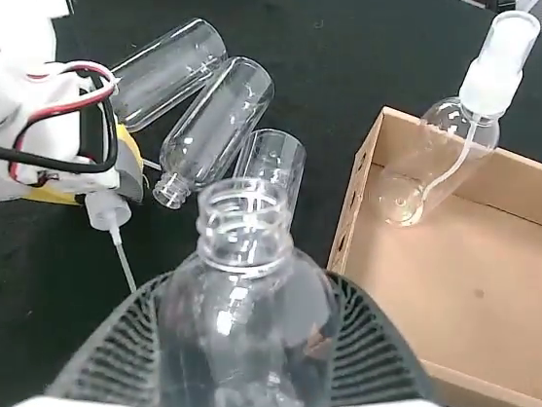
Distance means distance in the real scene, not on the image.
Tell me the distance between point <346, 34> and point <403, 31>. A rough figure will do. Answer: about 5 centimeters
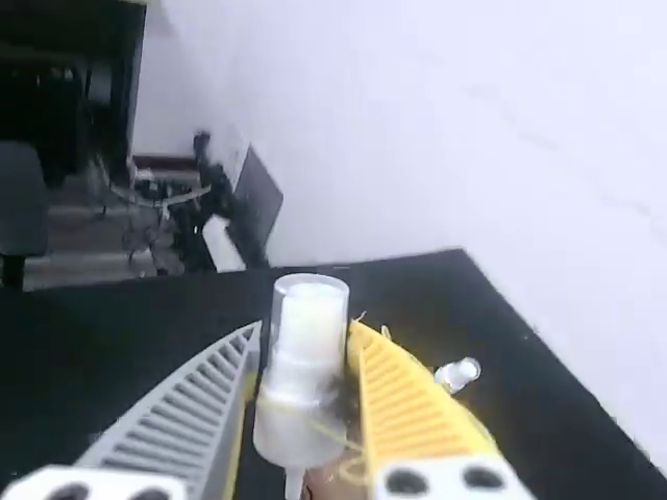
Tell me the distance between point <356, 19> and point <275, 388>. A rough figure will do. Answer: about 100 centimeters
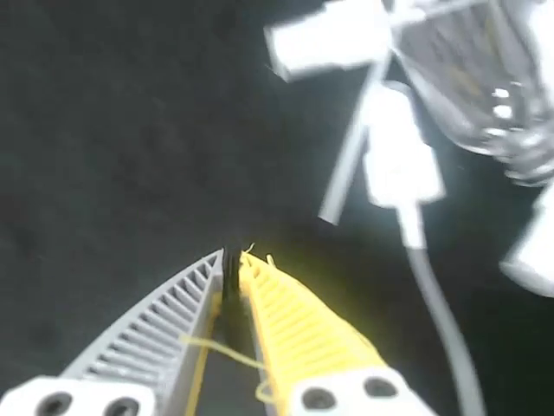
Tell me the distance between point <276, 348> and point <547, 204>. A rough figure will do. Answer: about 11 centimeters
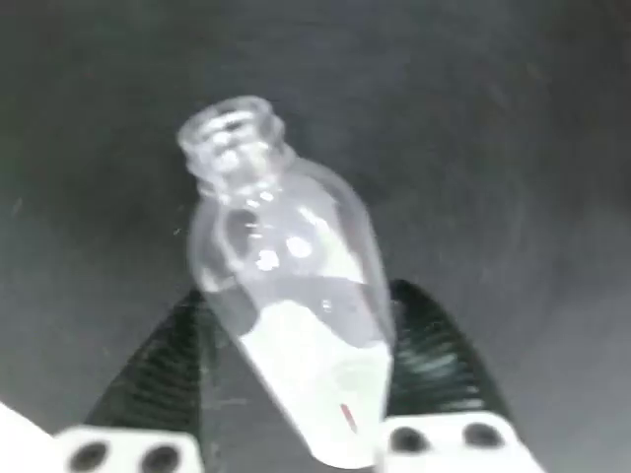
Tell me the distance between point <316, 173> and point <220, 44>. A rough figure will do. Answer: about 3 centimeters
